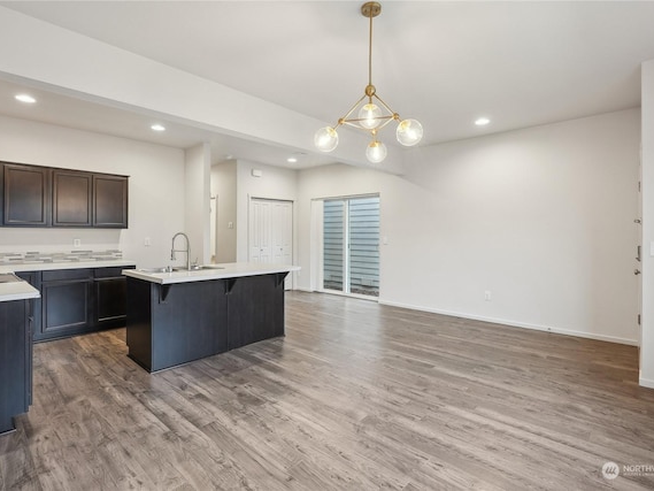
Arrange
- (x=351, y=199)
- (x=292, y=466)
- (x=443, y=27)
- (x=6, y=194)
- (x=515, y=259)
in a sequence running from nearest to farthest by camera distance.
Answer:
(x=292, y=466), (x=443, y=27), (x=6, y=194), (x=515, y=259), (x=351, y=199)

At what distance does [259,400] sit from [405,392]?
1.17 meters

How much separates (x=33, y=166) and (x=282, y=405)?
4273 mm

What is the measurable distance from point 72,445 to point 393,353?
284 centimetres

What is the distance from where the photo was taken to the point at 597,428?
94.0 inches

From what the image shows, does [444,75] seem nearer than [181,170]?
Yes

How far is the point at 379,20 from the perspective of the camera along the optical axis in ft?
7.89

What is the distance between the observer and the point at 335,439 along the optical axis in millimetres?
2198

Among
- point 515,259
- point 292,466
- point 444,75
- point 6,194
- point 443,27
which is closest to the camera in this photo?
point 292,466

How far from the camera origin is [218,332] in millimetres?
3737

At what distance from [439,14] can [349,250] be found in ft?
17.4

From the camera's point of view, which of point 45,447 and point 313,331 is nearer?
point 45,447

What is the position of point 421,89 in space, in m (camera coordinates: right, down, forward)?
(0.94, -1.56, 3.56)

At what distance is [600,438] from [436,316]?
329cm

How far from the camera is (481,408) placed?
8.64 feet

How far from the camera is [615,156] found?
14.1 feet

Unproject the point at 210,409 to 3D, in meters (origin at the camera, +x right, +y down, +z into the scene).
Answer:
(-0.84, 1.19, 2.55)

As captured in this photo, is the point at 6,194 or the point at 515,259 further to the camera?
the point at 515,259

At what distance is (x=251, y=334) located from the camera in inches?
160

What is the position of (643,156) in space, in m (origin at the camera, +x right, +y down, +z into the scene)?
(2.67, -0.75, 3.06)

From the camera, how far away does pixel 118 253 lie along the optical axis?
205 inches

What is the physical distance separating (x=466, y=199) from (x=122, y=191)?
507 cm

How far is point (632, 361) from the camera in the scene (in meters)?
3.65
